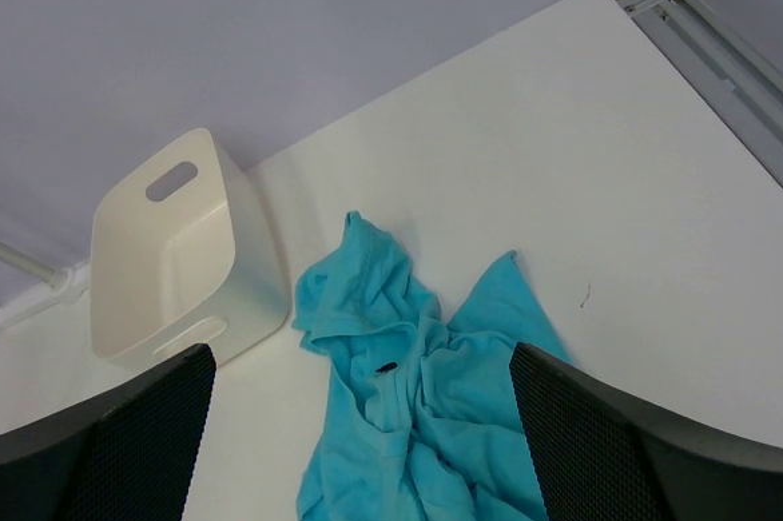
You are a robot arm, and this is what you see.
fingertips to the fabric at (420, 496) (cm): 26.1
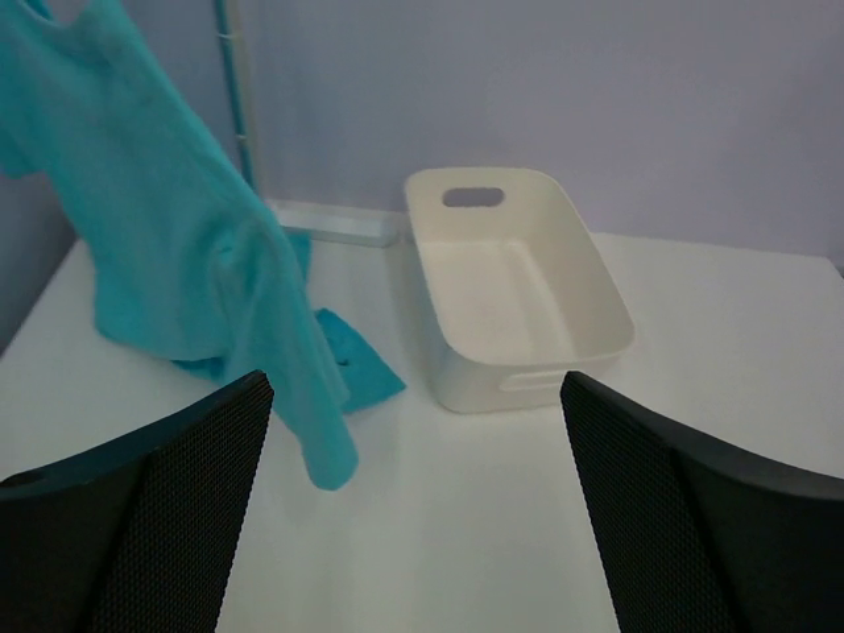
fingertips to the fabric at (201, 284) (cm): 22.6
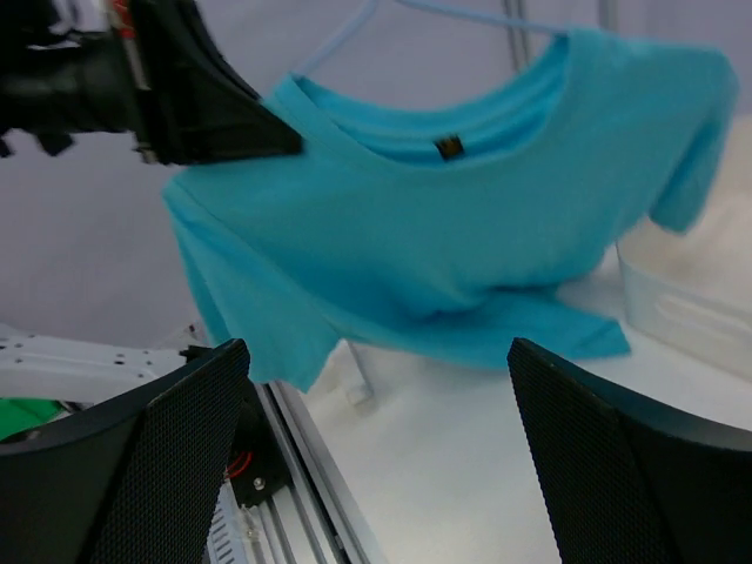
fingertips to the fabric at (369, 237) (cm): 23.7
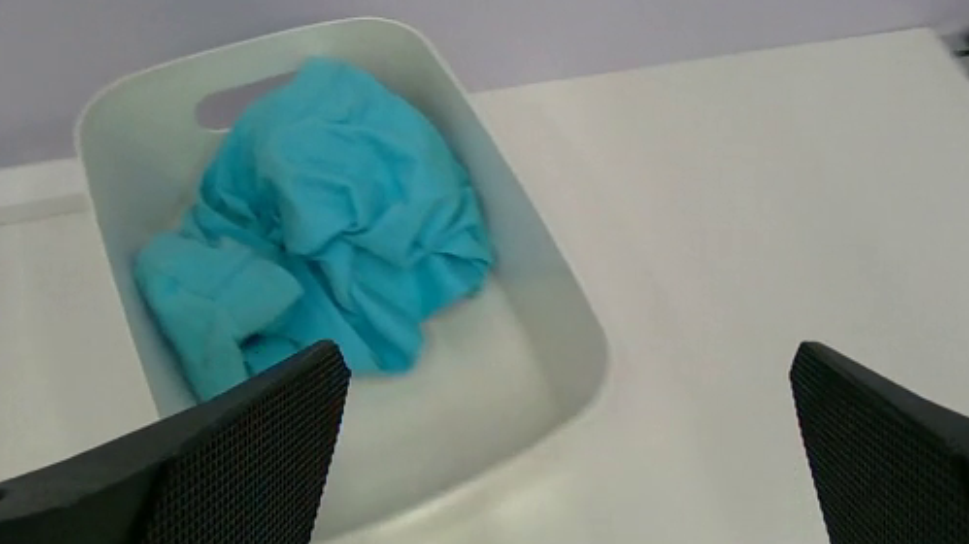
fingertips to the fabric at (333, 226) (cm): 30.1
